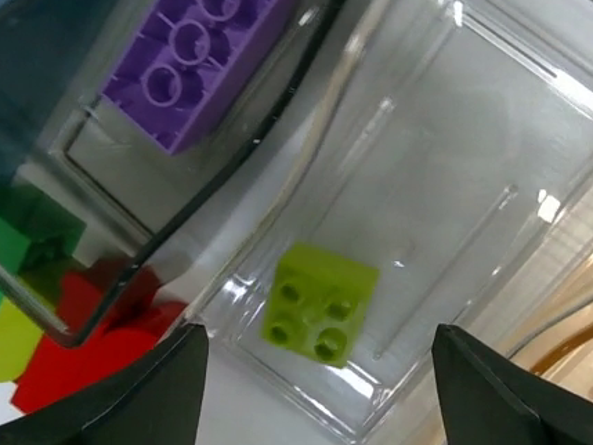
Prompt: If something struck the grey bin at column 29, row 196 on its right as seen in the photo, would the grey bin at column 29, row 196 move toward the middle or the edge of the frame?
Response: The edge

Prompt: After spinning the image a half circle, would the purple brick at column 198, row 51 lie left or right of centre?
Response: Right

Prompt: If you stood in front of the camera facing into its lens, which hand would be on the side of the grey bin at column 29, row 196: right or left?
Response: Right

